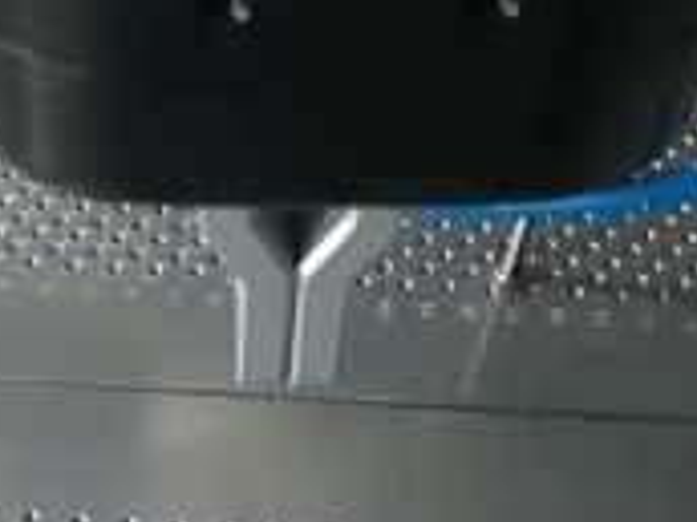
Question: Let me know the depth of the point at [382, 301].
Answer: 585mm.

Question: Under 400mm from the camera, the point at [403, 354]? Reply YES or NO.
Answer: NO.

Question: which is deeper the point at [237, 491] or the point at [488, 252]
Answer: The point at [488, 252].

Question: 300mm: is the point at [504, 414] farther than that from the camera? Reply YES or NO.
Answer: YES.

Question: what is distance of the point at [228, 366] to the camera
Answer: 547mm.

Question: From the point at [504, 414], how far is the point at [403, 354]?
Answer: 52mm.

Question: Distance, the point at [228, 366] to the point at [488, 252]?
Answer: 147mm.

